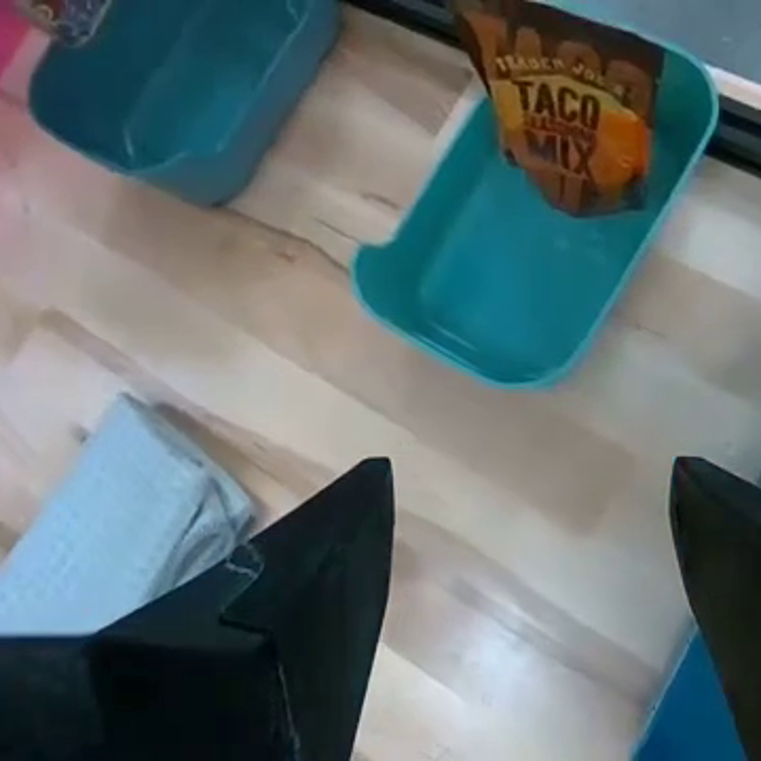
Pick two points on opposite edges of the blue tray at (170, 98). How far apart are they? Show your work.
Physical size: about 12.8 cm
Edge pixels: (30, 102), (297, 102)
Size in pixels = 297 - 30 = 267 px
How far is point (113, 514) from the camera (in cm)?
32.0
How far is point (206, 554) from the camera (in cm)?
31.8
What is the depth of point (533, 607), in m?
0.304
